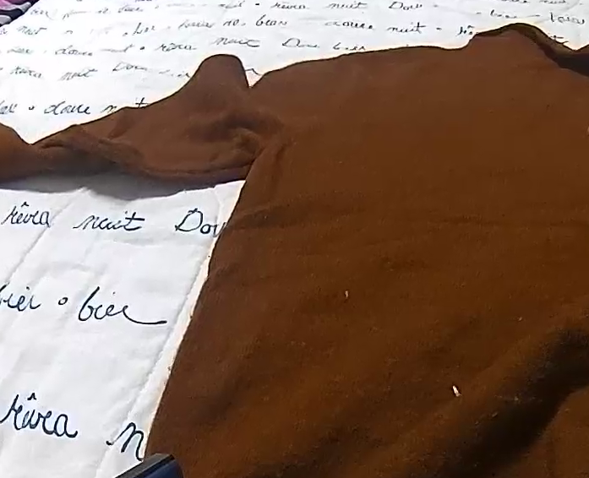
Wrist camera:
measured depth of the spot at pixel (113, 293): 30.5 cm
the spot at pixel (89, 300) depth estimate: 30.4 cm
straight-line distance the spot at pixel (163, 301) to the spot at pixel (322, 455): 11.9 cm
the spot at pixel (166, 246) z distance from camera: 32.9 cm
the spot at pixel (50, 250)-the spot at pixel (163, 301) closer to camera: the spot at pixel (163, 301)
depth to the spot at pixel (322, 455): 21.3 cm
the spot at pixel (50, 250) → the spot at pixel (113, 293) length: 6.5 cm
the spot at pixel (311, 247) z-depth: 30.6 cm
